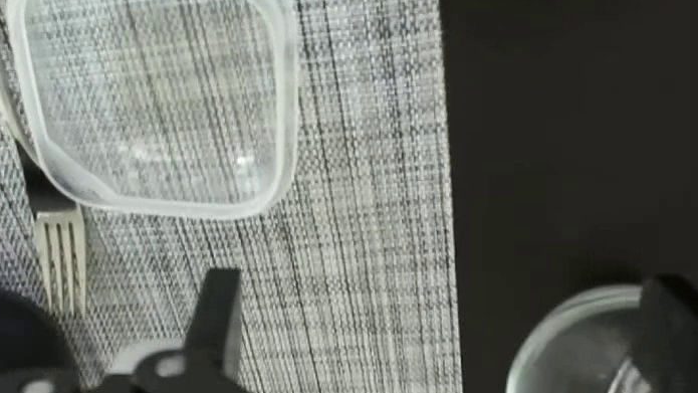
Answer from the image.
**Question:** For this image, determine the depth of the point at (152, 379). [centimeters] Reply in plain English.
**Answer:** The camera sees the point at (152, 379) at a depth of 10.9 cm.

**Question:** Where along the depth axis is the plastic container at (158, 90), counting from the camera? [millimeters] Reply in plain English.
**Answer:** The depth of the plastic container at (158, 90) is 265 mm.

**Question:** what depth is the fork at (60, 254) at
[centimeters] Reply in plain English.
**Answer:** The fork at (60, 254) is at a depth of 30.5 cm.

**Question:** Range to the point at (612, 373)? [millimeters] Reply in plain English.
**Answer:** In camera coordinates, the point at (612, 373) has a depth of 280 mm.

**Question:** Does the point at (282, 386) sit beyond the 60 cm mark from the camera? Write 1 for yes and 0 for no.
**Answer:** 0

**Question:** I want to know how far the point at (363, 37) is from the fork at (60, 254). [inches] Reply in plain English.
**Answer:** From the point at (363, 37) to the fork at (60, 254) it is 6.3 in.

